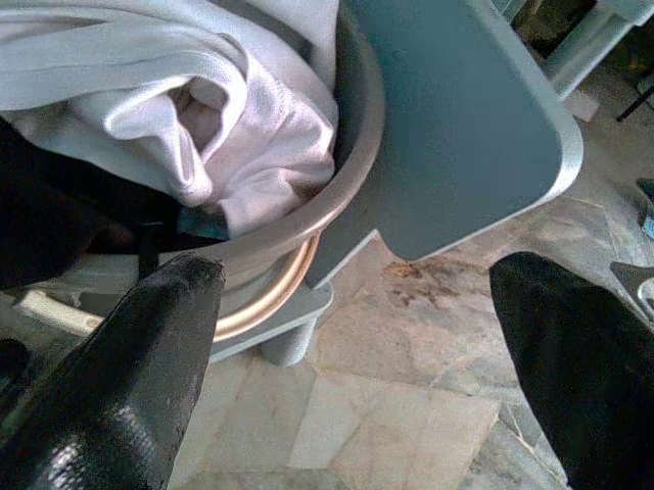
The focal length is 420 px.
From the lens, the point at (494, 401) is about 84.8 cm away.
The distance from the camera to the point at (38, 35) is 17.1 cm.
The vector from the point at (458, 217) to the point at (494, 401) has a length of 68.8 cm.
Of the point at (63, 194) and the point at (516, 342), the more distant from the viewpoint is the point at (63, 194).
Of the two, the point at (458, 217) and the point at (200, 40), the farther is the point at (458, 217).
Looking through the camera, the point at (215, 278) is about 9.5 cm away.
Straight-line distance, the point at (215, 278) to the point at (38, 35): 15.3 cm.
